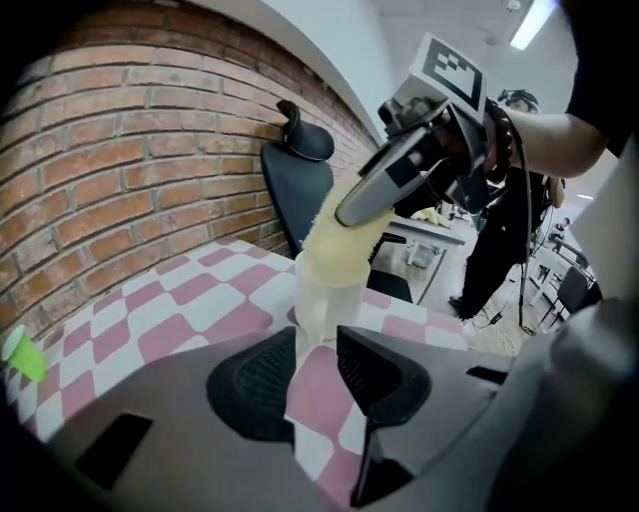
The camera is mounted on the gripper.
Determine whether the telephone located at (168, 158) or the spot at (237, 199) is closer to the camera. Telephone not visible
depth from camera for the spot at (441, 262)
Use centimeters. Leave out the unit. 69.6
